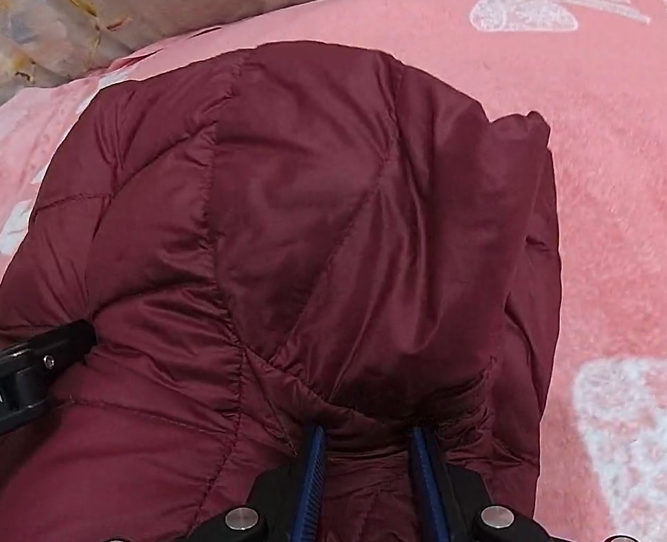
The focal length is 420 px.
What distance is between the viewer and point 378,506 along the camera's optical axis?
98mm

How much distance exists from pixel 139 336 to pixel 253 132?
0.07 m

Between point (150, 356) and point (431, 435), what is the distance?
8.5 cm

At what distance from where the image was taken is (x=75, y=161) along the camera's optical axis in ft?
0.55

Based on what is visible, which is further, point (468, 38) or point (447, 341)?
point (468, 38)

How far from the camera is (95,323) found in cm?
13.7

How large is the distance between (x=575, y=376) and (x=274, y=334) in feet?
0.35

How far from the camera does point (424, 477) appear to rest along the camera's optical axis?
85 millimetres

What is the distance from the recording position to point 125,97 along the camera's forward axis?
6.76 inches

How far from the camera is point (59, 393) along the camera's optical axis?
4.79 inches

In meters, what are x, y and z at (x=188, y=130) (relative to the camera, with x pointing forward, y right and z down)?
(0.136, -0.050, -0.050)

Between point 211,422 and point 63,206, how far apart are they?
0.401ft

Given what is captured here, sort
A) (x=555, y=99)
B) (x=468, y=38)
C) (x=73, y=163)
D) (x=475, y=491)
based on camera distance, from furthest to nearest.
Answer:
(x=468, y=38)
(x=555, y=99)
(x=73, y=163)
(x=475, y=491)

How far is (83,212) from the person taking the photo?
156mm

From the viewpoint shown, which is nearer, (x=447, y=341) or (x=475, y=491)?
(x=475, y=491)

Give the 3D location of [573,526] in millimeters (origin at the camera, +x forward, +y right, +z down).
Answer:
(102, 77, 80)

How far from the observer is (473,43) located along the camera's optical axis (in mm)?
314

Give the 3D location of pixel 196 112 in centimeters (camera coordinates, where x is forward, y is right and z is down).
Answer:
(13.7, -4.8, -5.6)

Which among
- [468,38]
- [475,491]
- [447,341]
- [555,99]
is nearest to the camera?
[475,491]

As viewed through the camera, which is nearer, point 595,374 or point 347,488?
point 347,488

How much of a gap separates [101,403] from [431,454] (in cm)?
10.1

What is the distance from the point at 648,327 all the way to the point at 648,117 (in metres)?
0.17

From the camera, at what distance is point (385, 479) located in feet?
0.34
